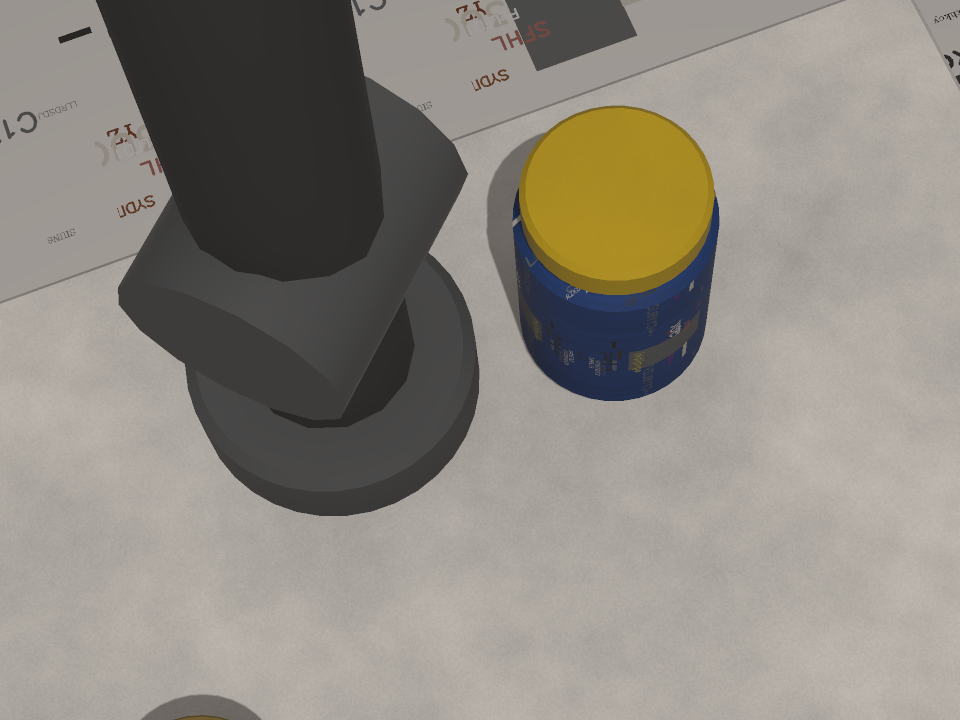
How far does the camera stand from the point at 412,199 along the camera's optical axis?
60.1 centimetres

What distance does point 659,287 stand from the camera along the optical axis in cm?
64.5

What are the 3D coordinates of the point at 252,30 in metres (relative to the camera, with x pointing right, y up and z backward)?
(-0.050, 0.072, -0.456)

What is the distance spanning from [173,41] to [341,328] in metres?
0.146

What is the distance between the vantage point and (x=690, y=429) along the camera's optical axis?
0.721m

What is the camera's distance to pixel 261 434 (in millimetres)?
690

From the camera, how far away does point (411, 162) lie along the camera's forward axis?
0.600 m

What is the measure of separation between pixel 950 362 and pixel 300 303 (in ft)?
0.854

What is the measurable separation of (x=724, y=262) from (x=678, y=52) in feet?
2.782

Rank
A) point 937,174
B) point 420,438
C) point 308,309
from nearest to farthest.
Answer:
point 308,309
point 420,438
point 937,174

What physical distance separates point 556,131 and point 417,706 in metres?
0.196

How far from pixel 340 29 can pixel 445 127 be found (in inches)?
41.95

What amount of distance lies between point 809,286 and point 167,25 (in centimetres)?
34.5

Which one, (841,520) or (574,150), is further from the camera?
(841,520)

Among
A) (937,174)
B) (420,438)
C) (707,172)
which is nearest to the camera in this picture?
(707,172)

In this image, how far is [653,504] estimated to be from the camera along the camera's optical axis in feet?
2.333

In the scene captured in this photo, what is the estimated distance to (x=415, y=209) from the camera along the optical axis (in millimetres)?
602

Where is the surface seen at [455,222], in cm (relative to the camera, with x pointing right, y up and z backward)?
(-0.9, 5.0, -75.4)

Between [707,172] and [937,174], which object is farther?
[937,174]

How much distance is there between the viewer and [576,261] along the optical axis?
63.2 centimetres

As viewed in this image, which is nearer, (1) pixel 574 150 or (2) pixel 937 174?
(1) pixel 574 150

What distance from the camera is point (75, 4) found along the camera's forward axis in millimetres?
1607

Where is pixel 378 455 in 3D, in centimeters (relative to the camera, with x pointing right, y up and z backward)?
(-3.3, -3.2, -68.5)
